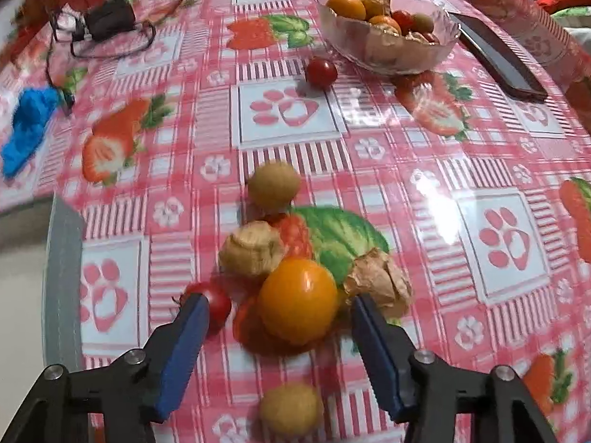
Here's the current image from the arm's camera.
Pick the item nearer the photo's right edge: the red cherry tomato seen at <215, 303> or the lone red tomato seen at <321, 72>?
the lone red tomato
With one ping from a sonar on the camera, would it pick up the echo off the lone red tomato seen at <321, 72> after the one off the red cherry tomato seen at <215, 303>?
yes
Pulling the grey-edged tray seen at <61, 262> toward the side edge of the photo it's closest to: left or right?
left
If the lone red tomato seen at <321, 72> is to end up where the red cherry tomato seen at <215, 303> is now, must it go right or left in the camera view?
left
